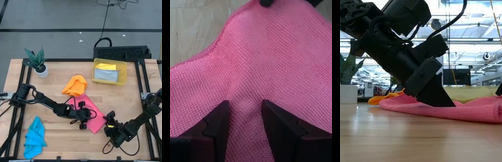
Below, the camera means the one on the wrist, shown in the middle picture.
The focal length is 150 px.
* **gripper move toward the pink towel seen at (244, 121) (centimeters; count left and up and forward as positive):** (0, -1, -1)
